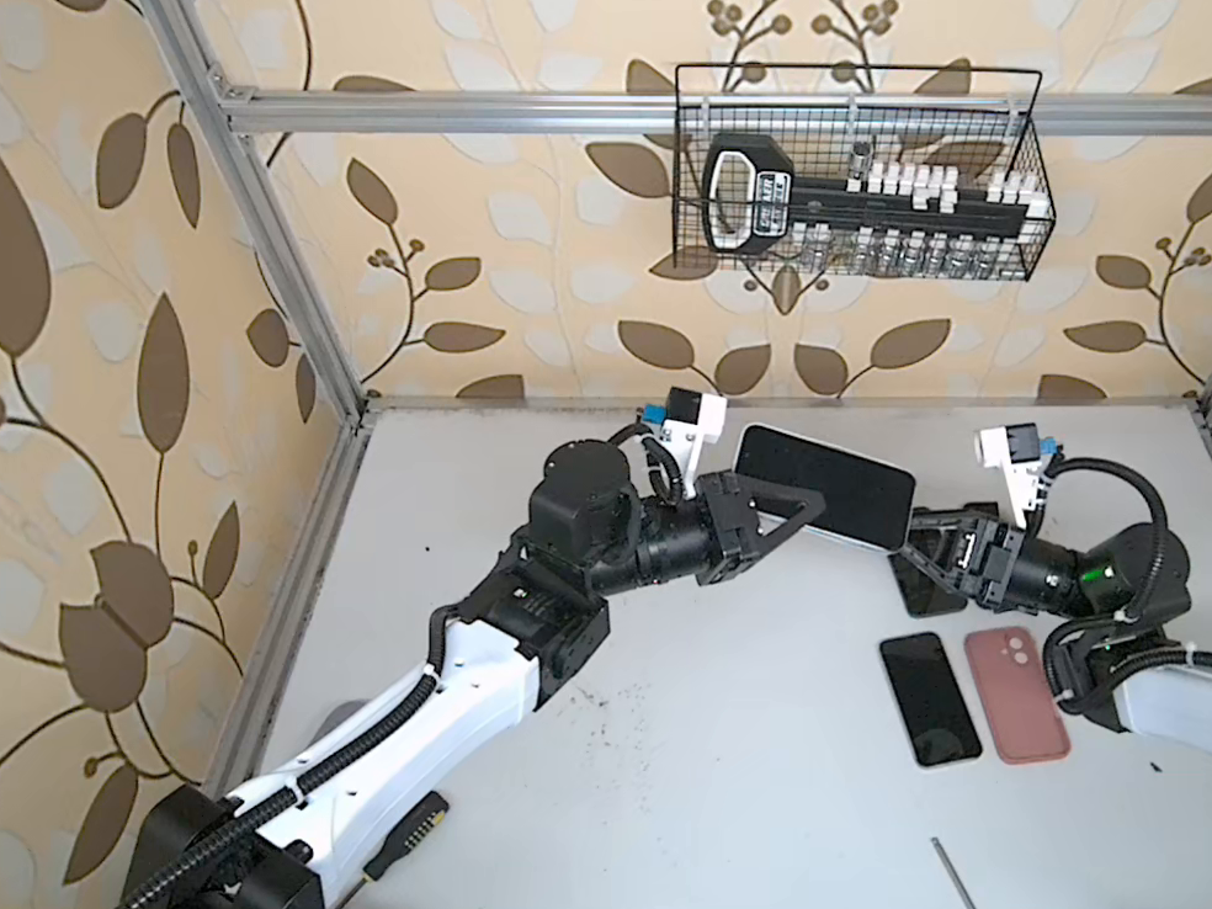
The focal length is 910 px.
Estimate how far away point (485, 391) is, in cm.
124.8
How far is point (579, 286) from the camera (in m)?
1.115
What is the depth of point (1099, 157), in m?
0.986
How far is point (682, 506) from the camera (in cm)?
66.7
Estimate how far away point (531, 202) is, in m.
1.030
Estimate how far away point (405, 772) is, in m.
0.484
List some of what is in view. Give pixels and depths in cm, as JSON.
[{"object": "middle phone in pink case", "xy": [937, 724], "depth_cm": 93.3}, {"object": "black socket set holder", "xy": [751, 202], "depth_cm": 85.1}]
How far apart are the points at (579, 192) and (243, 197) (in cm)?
36.7
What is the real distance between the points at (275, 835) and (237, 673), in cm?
67.1
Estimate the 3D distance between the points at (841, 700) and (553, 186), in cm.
64.6
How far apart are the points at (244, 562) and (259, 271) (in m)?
0.341
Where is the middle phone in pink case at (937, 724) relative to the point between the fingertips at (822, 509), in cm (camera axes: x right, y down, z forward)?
14.3, 22.5, 22.6
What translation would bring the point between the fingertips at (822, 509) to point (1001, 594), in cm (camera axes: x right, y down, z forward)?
13.6, 6.5, -1.3
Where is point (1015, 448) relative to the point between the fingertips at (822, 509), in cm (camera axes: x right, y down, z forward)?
15.7, -4.8, 2.1
